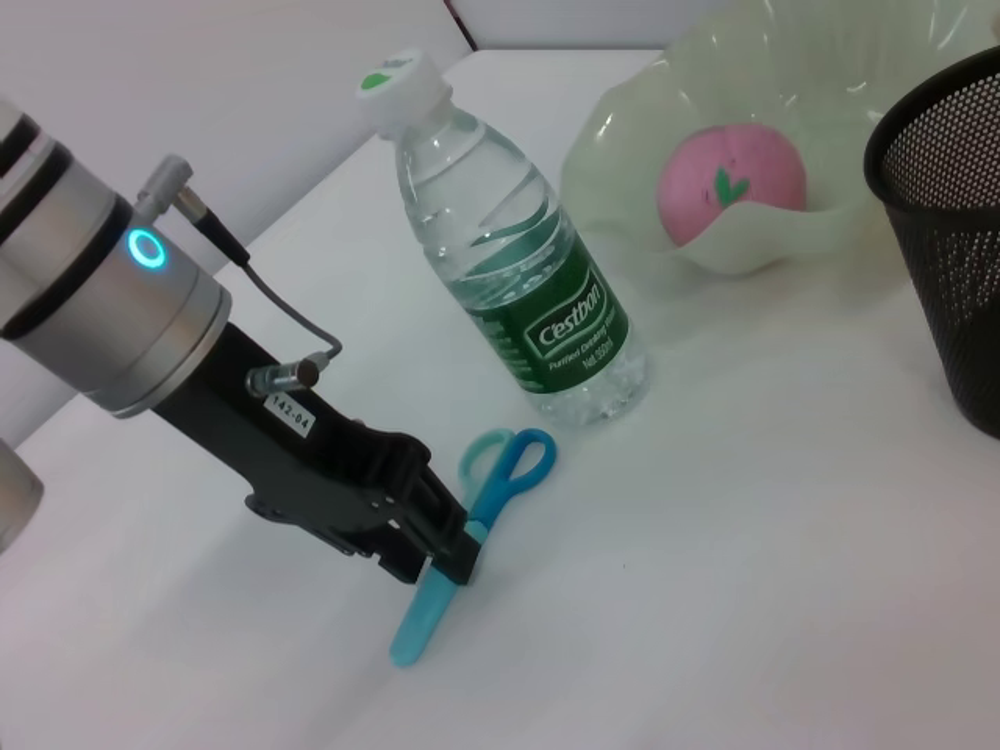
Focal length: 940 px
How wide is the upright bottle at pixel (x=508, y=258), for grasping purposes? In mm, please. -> 54
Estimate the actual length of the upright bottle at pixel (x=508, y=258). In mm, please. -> 177
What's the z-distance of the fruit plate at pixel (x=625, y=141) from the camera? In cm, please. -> 53.3
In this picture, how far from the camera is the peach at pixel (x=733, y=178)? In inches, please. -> 16.9
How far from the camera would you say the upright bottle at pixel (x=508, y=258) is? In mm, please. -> 361
